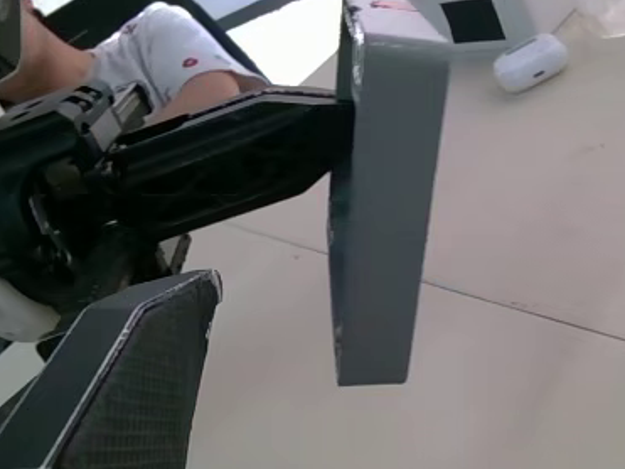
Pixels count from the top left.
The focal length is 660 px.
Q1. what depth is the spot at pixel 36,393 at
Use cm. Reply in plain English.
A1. The spot at pixel 36,393 is at a depth of 6.8 cm.

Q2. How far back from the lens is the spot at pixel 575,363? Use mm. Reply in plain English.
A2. The z-distance from the camera to the spot at pixel 575,363 is 273 mm.

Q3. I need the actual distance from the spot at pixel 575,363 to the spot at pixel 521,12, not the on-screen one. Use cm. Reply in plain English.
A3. The estimated distance from the spot at pixel 521,12 to the spot at pixel 575,363 is 32.0 cm.

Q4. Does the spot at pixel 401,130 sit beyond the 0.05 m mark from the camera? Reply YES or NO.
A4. YES

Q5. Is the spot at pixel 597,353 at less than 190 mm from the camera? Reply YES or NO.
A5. NO

